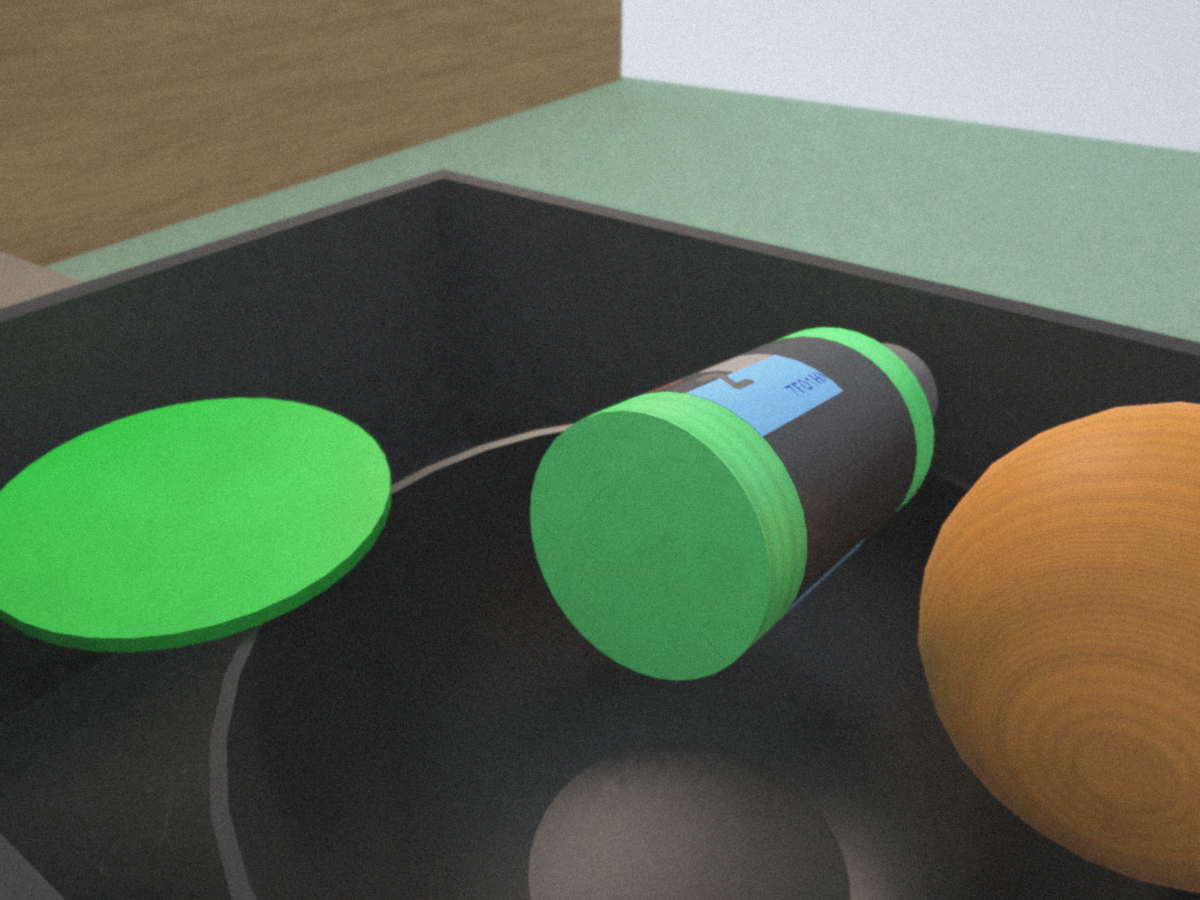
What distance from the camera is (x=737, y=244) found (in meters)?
0.303

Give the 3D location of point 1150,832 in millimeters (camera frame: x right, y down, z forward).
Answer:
(77, 54, 133)

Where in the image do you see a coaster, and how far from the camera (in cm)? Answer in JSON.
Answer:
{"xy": [187, 523], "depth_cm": 22.9}

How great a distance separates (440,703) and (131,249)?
295.0 centimetres

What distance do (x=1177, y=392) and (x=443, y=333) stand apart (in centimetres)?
26.1

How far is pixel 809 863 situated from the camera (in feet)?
0.794

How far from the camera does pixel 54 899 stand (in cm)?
11.1

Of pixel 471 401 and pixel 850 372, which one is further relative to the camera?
pixel 471 401

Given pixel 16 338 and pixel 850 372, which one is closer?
pixel 850 372

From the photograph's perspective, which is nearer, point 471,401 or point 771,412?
point 771,412

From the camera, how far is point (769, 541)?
15.7cm

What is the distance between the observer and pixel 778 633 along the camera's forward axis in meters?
0.287

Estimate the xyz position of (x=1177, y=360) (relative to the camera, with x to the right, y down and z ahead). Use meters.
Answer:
(0.146, -0.023, 0.239)

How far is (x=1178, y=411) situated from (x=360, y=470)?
0.184 meters

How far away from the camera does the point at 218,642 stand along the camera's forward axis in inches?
12.39

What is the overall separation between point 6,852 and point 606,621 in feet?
0.329

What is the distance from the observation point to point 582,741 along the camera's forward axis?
0.894 feet

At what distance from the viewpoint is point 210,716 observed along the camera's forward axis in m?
0.287
